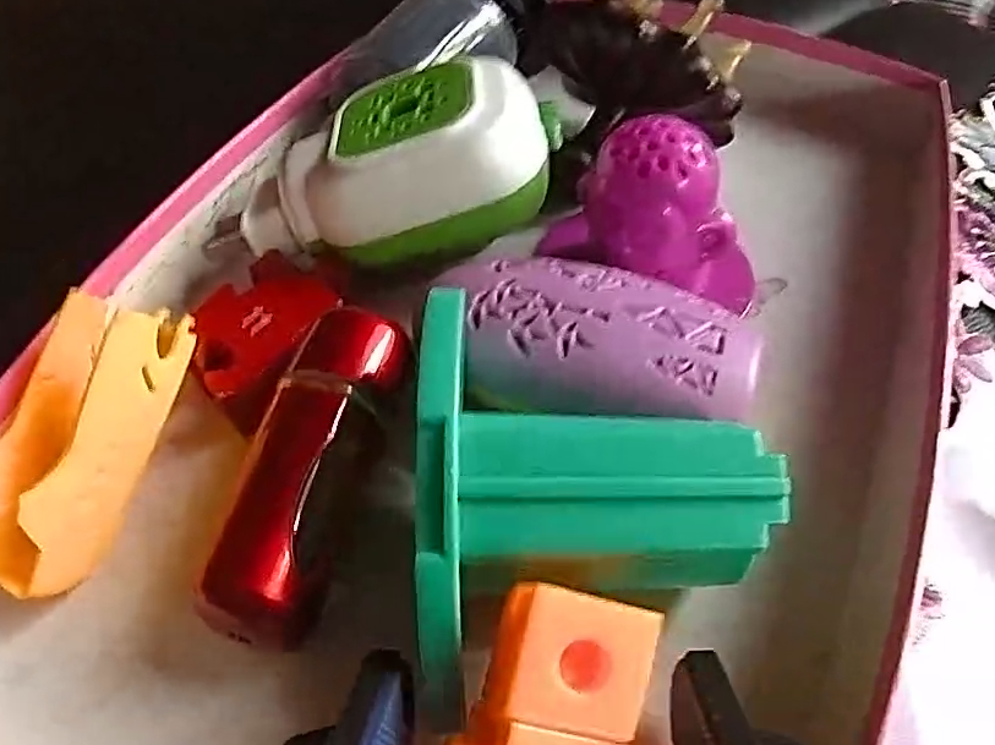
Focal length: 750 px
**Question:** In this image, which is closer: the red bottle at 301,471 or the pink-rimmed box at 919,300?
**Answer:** red bottle

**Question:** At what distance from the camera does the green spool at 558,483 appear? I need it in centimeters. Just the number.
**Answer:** 11.6

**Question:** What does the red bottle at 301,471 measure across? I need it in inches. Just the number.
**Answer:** 0.8

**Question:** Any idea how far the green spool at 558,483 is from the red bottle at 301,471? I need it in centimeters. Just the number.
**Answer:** 4.8

